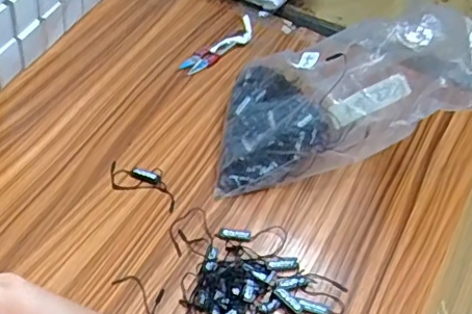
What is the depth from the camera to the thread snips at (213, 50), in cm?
69.3
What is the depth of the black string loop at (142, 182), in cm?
55.2
